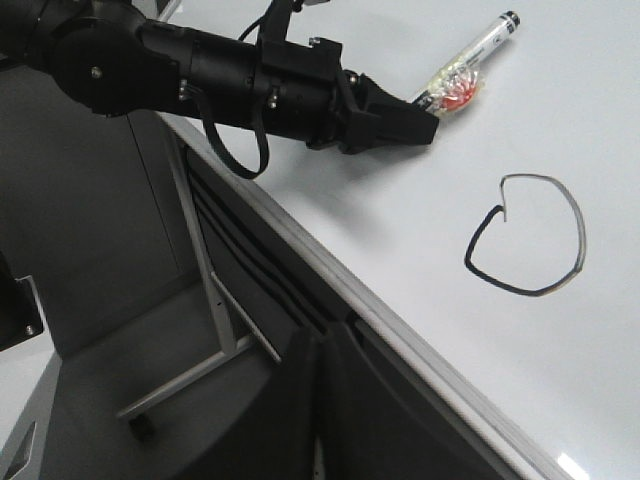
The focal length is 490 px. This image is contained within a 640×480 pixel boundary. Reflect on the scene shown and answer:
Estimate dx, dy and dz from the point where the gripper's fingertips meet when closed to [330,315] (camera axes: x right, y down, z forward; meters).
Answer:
(0.006, 0.063, 0.421)

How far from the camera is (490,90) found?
366 millimetres

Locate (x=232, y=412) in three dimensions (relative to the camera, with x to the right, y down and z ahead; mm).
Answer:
(-223, 446, 1199)

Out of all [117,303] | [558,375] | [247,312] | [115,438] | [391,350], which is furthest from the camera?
[117,303]

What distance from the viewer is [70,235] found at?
1.023 metres

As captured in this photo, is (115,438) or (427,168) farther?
(115,438)

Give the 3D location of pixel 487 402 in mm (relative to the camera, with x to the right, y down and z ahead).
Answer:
(103, 109, 312)

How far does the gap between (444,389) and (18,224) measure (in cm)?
90.1

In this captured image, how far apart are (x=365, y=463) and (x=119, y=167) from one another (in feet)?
3.354

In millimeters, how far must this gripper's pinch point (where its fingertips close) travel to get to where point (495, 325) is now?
234

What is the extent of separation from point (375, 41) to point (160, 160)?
27.61 inches

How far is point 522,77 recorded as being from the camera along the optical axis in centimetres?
35.6

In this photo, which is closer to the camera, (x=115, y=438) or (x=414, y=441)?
(x=414, y=441)

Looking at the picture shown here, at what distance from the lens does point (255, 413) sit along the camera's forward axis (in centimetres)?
7.7

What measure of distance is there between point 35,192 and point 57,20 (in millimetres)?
746

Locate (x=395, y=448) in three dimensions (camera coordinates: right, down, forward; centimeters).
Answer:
(1.0, 3.0, 6.7)

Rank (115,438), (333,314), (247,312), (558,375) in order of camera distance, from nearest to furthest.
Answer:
(558,375)
(333,314)
(247,312)
(115,438)

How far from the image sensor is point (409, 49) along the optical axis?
41.5cm

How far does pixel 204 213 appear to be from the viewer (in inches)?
31.08

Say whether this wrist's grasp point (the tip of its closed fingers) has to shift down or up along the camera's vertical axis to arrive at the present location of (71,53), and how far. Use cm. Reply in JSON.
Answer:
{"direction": "up", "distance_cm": 13.0}

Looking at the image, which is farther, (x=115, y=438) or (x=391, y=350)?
(x=115, y=438)

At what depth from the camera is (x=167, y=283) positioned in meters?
1.301

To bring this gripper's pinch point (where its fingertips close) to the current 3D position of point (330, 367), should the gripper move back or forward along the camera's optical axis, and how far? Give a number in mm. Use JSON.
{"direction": "back", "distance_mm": 25}

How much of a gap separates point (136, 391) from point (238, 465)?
1.317 meters

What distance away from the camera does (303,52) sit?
1.039ft

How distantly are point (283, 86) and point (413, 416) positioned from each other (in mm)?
270

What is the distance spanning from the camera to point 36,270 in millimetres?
1030
